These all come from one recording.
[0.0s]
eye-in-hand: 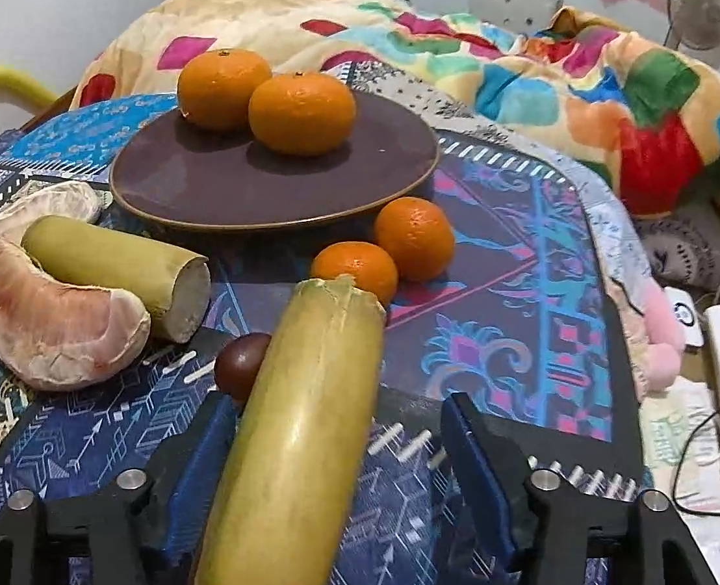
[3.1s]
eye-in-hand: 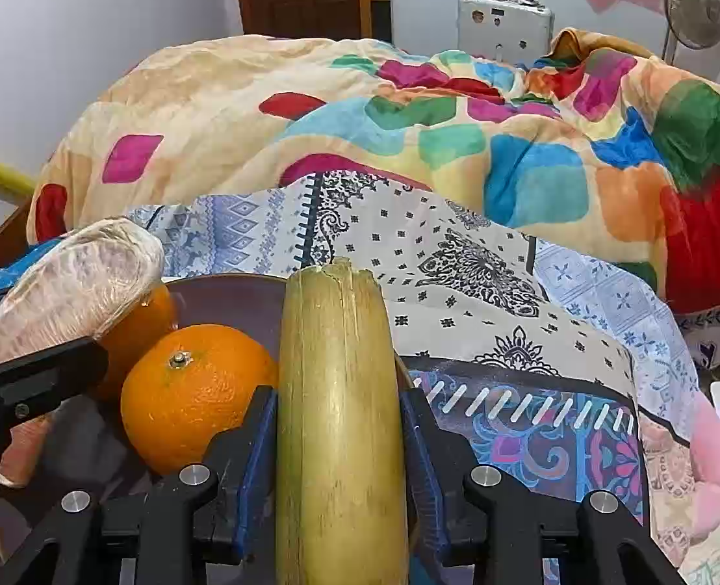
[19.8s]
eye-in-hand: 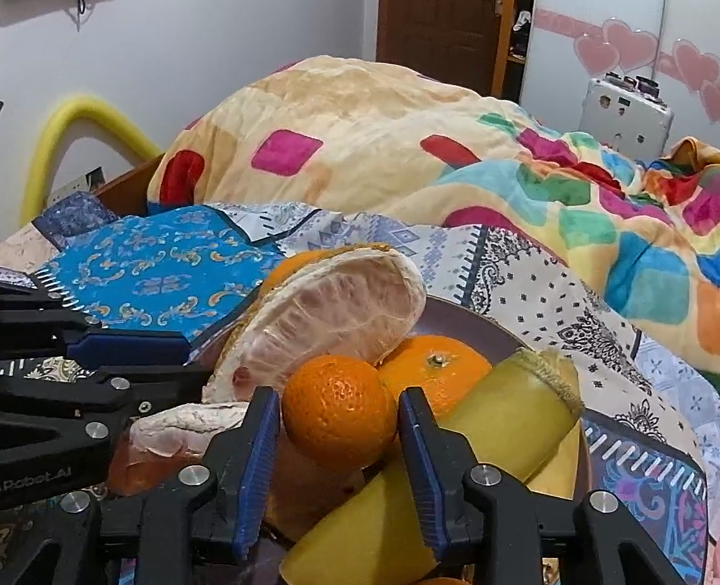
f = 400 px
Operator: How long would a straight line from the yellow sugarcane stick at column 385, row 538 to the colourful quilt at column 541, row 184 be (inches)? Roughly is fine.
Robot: 22
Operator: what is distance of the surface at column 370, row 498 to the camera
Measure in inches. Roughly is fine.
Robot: 4
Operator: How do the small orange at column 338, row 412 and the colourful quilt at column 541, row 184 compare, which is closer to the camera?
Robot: small orange
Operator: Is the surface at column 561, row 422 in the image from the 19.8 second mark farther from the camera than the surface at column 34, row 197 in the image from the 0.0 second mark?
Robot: No
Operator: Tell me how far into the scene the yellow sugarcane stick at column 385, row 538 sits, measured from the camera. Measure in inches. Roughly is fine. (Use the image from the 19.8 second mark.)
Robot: 4
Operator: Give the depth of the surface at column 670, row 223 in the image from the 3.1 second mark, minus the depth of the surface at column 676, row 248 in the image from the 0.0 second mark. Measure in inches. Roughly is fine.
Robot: -4
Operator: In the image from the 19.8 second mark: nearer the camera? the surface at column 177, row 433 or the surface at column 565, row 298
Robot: surface at column 177, row 433
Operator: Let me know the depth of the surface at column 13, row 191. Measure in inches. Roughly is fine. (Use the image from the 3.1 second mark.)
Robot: 36
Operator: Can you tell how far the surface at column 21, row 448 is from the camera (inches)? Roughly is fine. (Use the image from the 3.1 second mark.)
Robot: 4
